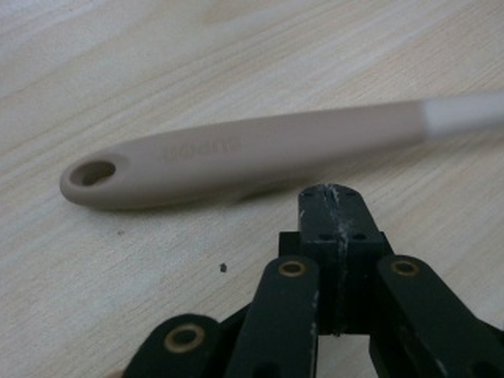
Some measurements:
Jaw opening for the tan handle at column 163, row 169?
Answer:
2.1 centimeters.
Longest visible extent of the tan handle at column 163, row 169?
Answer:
12.1 centimeters.
